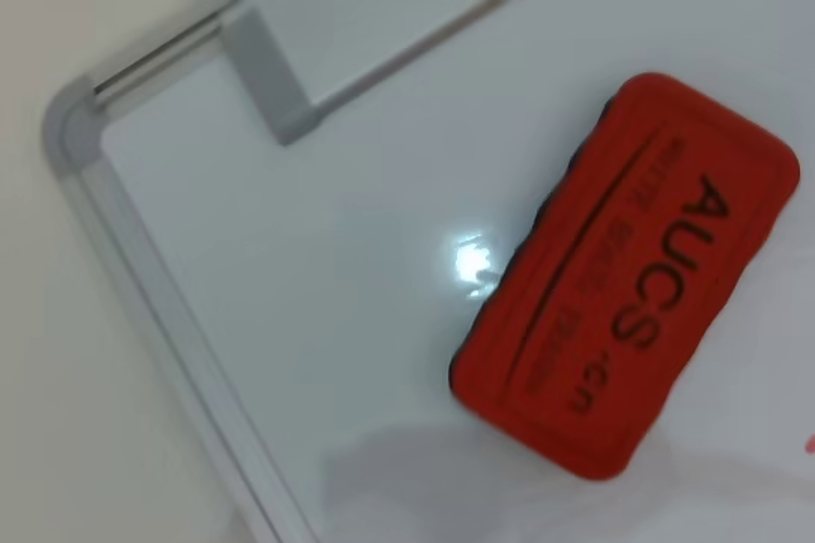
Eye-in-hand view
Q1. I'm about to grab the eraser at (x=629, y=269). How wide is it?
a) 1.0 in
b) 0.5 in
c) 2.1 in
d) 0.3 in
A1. c) 2.1 in

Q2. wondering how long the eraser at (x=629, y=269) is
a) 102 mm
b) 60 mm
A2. a) 102 mm

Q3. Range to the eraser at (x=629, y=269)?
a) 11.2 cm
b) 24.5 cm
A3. b) 24.5 cm

